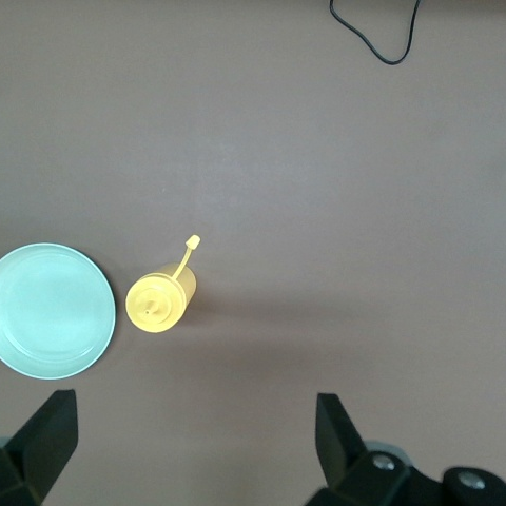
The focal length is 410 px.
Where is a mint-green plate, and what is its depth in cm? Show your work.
Position in the image: (47, 299)
Edge pixels: (47, 244), (47, 378)
Size in the image = 378 - 244 = 134 px
True size ~ 19.6 cm
Depth = focal length * true size / size in the image = 410 * 19.6 / 134 = 60.0 cm
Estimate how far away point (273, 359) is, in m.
0.61
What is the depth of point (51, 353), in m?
0.60
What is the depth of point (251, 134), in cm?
58.5
